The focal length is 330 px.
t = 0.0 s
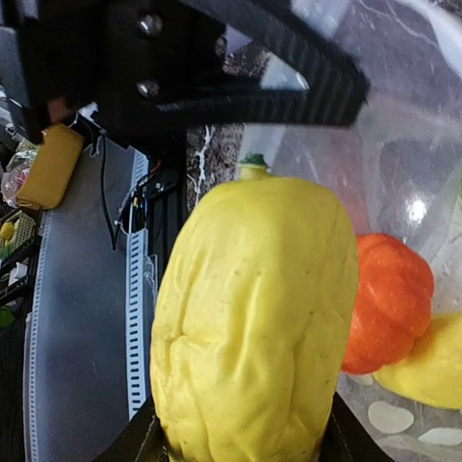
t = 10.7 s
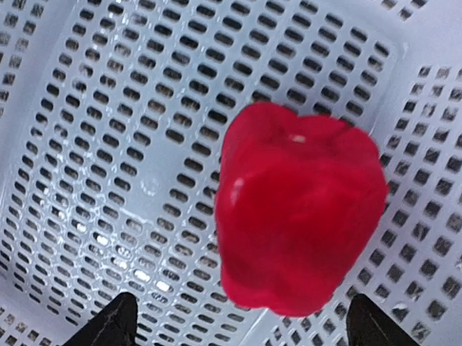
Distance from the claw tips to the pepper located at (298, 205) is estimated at 4 cm.
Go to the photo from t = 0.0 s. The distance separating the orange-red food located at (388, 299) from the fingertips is 9 cm.
